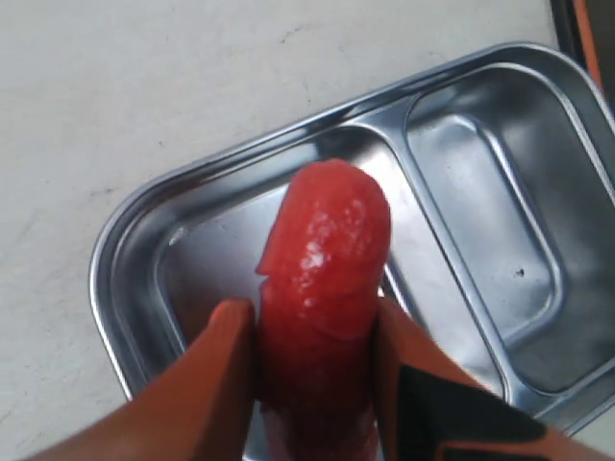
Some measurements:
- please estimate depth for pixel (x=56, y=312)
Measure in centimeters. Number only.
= 20.4
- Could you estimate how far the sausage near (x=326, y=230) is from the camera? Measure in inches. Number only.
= 3.6
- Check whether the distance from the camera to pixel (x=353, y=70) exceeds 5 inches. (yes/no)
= yes
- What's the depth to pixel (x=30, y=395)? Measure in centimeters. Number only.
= 19.8
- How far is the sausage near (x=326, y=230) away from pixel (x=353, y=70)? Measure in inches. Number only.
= 6.9
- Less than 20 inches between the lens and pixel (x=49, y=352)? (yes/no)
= yes
